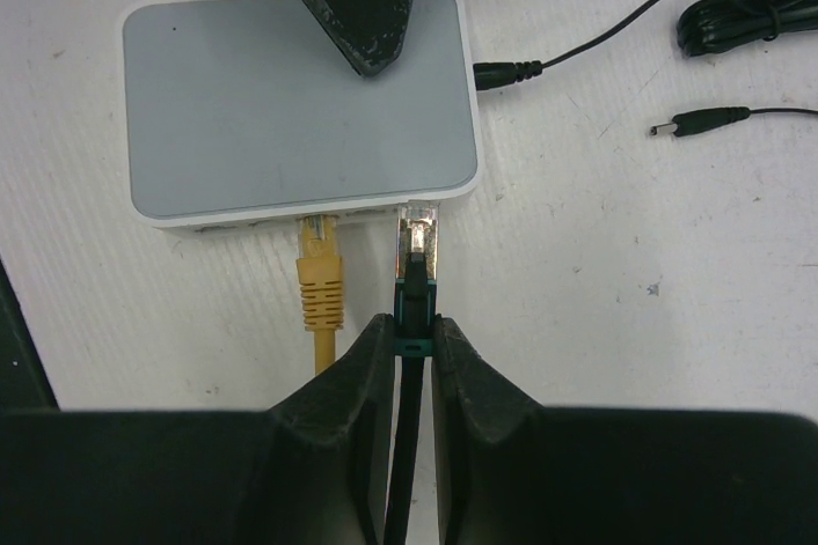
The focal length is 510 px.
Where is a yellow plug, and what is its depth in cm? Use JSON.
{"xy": [319, 264], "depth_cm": 15.2}
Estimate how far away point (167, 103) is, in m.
0.144
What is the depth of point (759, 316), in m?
0.194
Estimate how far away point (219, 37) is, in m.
0.146
